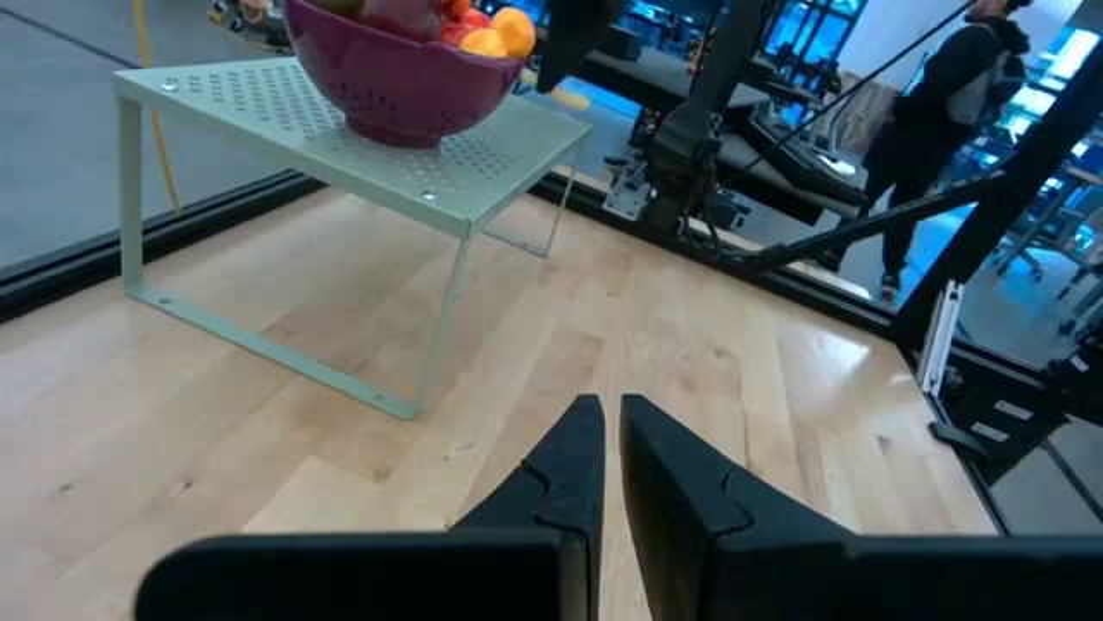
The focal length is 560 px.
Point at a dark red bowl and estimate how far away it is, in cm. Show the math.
Location: (416, 92)
Endpoints: (298, 59), (491, 113)
Apparent size = √((491 − 298)² + (113 − 59)²) = 200 px
Actual size ≈ 11.3 cm
Distance from the camera = focal length × actual size ÷ apparent size = 560 × 11.3 ÷ 200 = 31.6 cm
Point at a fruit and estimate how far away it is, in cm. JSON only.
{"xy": [523, 43], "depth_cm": 34.1}
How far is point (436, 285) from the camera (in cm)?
51.8
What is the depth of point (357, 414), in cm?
36.3
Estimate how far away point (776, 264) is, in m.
0.760
